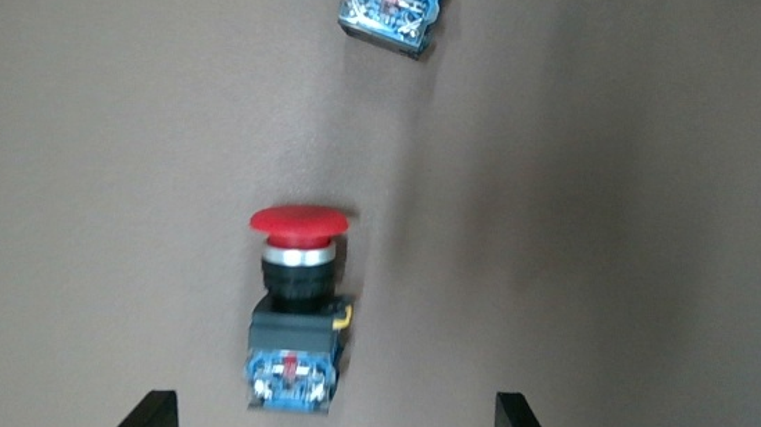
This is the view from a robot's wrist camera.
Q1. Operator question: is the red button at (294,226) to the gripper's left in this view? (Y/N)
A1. Y

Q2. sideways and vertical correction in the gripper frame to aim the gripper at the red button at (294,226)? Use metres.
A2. You'd move 0.018 metres to the left and 0.050 metres up.

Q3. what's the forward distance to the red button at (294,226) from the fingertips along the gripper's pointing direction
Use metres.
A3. 0.037 metres more.

